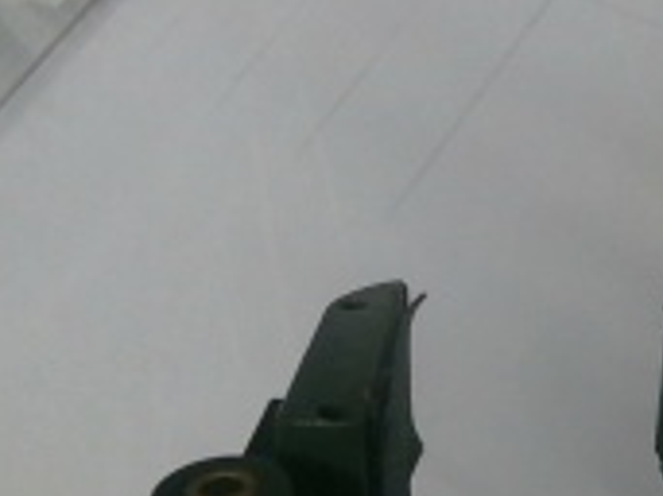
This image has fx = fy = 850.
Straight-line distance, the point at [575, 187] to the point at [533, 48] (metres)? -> 0.041
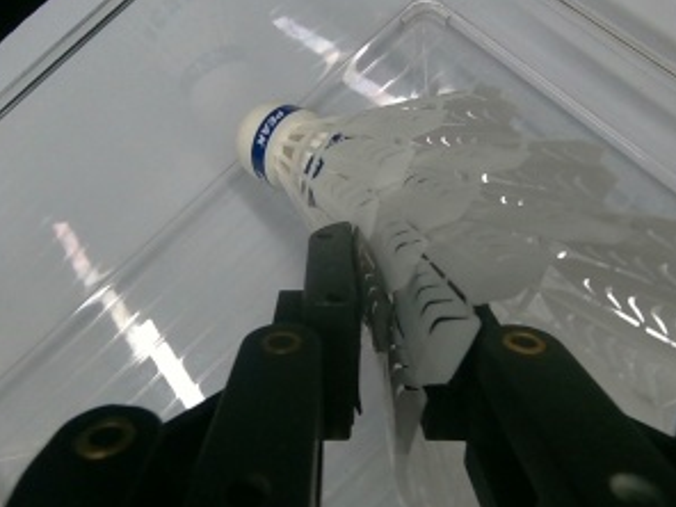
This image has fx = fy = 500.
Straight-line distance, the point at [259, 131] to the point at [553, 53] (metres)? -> 0.104
